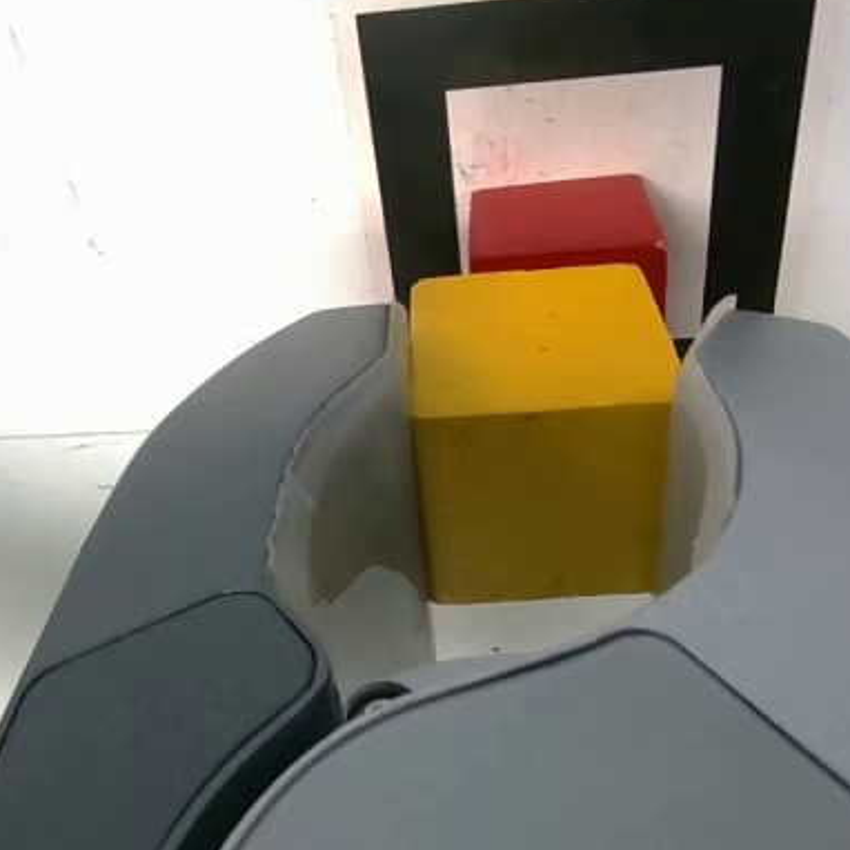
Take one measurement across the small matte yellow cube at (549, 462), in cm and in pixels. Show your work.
Physical span ≈ 5.3 cm
Edge pixels: (537, 272), (559, 594)
Span in the image = sqrt((559 - 537)^2 + (594 - 272)^2) = 323 px
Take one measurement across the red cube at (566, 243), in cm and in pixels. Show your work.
Physical span ≈ 4.0 cm
Edge pixels: (470, 243), (666, 243)
Span in the image = 666 - 470 = 196 px
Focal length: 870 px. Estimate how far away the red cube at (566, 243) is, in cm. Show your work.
Depth = focal length * physical span / span in the image = 870 * 4.0 / 196 = 17.8 cm
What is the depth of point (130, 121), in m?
0.21
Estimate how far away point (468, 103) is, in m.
0.20
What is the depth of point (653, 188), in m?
0.21
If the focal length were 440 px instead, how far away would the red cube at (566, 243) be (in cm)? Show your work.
Depth = focal length * physical span / span in the image = 440 * 4.0 / 196 = 9.0 cm
